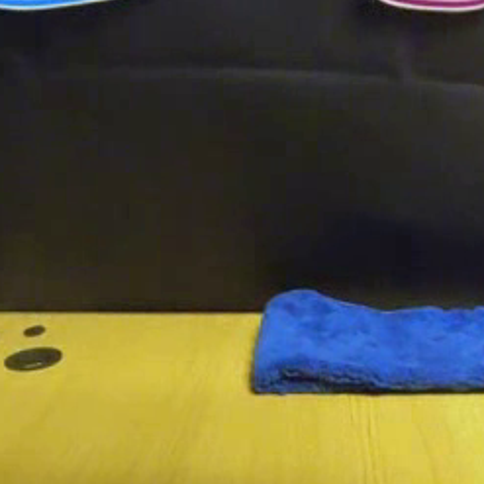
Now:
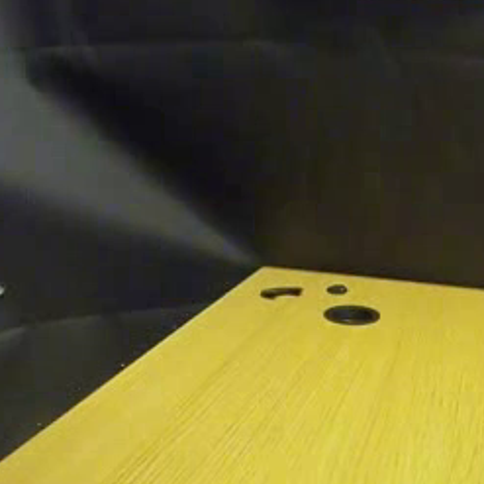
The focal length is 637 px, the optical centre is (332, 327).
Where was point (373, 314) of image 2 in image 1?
[57, 355]
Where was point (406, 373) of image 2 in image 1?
[56, 420]
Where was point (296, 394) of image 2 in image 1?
out of view
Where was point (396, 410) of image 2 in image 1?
[23, 467]
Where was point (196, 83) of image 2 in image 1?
out of view
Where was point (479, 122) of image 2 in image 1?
[137, 135]
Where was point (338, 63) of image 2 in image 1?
out of view
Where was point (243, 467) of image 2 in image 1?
out of view
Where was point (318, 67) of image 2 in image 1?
out of view
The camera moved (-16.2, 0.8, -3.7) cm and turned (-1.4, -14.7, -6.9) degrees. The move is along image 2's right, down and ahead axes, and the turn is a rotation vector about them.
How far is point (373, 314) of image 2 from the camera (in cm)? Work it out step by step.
Same point in image 1: (57, 355)
Lens distortion: too large to triangulate
Estimated depth ≈ 68.2 cm
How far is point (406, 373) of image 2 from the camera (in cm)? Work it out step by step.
Same point in image 1: (56, 420)
Lens distortion: too large to triangulate
Estimated depth ≈ 53.4 cm
